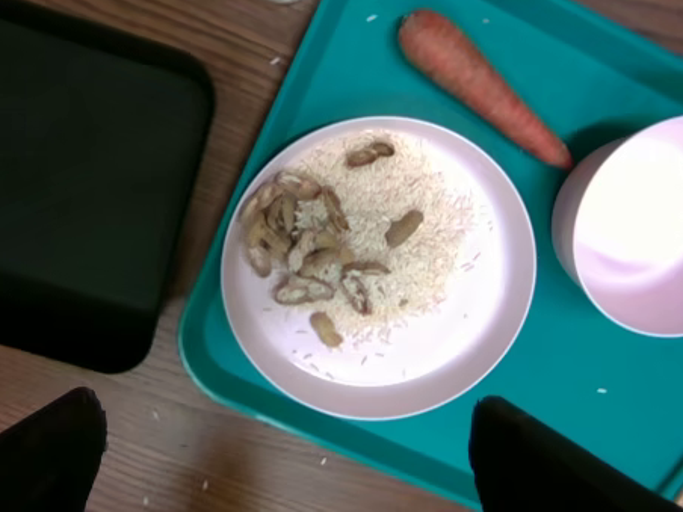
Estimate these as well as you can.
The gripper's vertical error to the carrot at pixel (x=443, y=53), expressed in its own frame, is 1.9in up.
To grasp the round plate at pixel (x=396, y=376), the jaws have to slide right.
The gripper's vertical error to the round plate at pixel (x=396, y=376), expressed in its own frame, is 5.9in down.
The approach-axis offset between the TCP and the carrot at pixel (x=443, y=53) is 8.1in.
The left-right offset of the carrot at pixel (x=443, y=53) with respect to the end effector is 3.2in right.
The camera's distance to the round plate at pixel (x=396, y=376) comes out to 12.6in.
